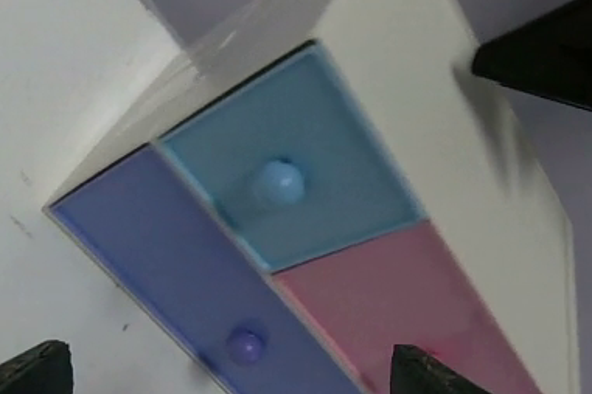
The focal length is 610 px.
The side of the gripper that the drawer box at x=134, y=216 is on is the left.
The forward distance from the fingertips along the tool axis to the drawer box at x=134, y=216 is 117 millimetres.
